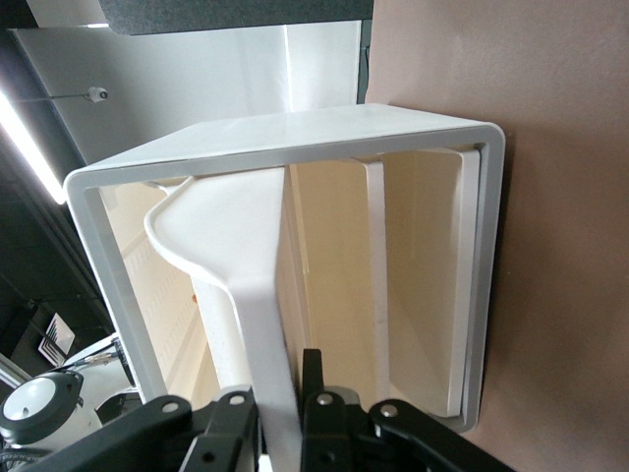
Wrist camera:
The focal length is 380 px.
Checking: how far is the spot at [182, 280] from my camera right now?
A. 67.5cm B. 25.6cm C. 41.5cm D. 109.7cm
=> C. 41.5cm
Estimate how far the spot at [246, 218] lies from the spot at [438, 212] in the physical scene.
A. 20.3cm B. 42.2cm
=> A. 20.3cm
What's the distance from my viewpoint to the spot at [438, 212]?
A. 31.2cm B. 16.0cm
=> A. 31.2cm
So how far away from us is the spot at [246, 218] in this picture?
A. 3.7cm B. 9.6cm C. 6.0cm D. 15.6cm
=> D. 15.6cm
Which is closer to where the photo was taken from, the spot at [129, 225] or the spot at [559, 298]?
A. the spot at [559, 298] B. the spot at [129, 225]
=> A. the spot at [559, 298]
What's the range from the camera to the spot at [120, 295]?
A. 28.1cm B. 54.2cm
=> A. 28.1cm
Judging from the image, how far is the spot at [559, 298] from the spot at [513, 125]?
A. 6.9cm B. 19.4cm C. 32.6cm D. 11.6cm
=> D. 11.6cm
